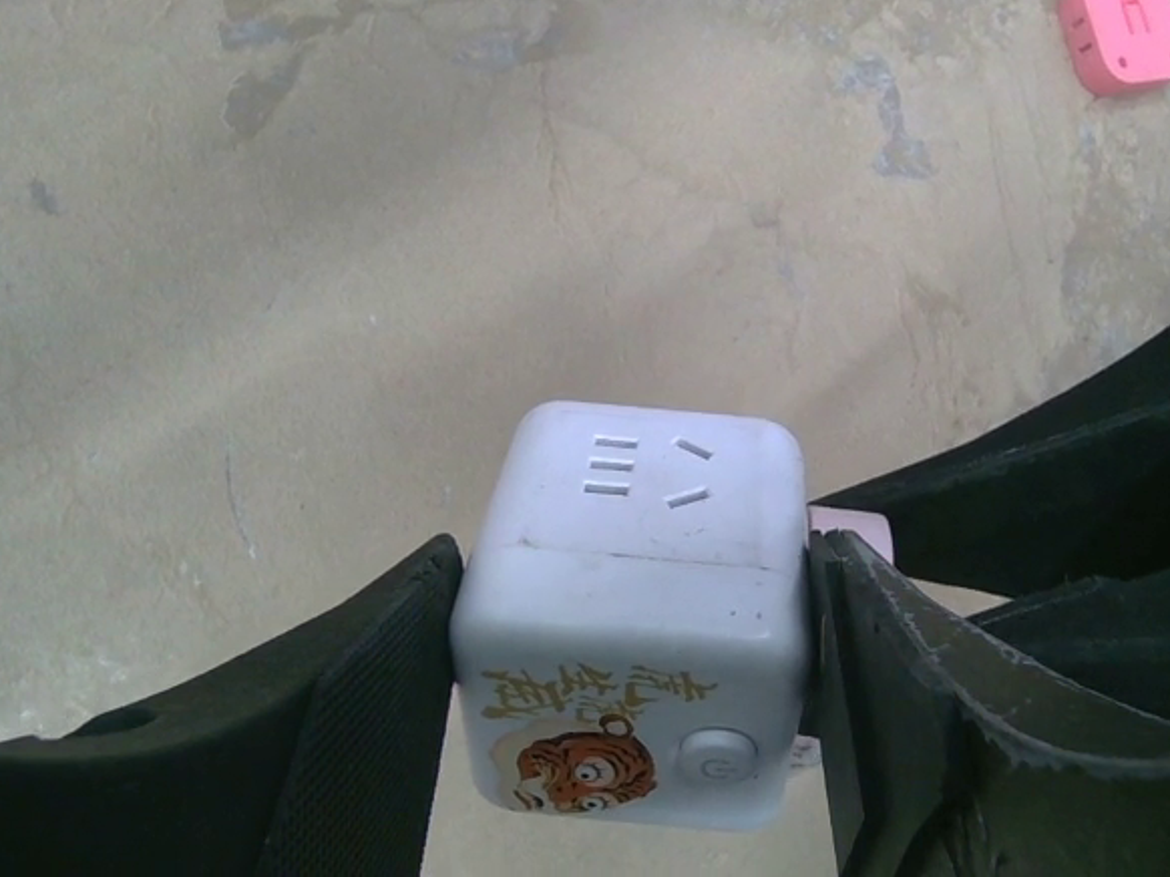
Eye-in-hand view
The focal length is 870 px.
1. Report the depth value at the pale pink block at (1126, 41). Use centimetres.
About 41.4 centimetres
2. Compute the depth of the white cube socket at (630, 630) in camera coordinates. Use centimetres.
About 12.7 centimetres
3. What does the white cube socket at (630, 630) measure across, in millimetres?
About 53 millimetres
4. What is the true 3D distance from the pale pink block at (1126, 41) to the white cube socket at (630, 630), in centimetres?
About 41.5 centimetres
